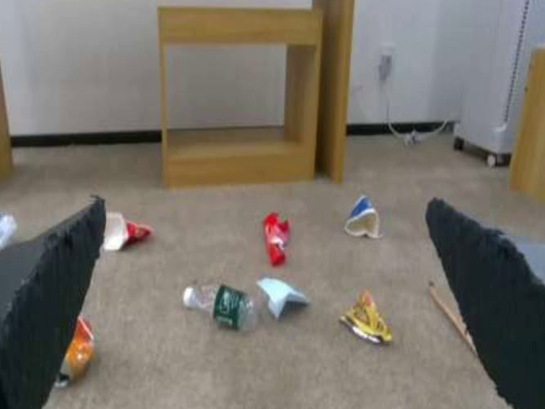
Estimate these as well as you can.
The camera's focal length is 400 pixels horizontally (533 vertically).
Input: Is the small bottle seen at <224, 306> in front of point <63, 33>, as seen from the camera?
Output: Yes.
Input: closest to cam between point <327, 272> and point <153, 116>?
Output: Point <327, 272>.
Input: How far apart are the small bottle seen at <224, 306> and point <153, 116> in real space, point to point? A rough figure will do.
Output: ~1.4 meters.
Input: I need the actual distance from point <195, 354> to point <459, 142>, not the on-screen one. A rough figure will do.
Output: ~1.8 meters.
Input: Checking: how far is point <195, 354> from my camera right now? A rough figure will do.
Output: ~0.7 meters.
